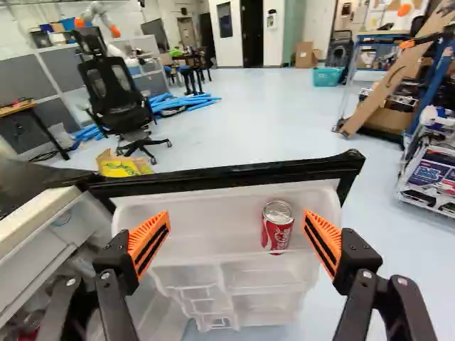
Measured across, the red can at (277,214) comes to 48 millimetres.
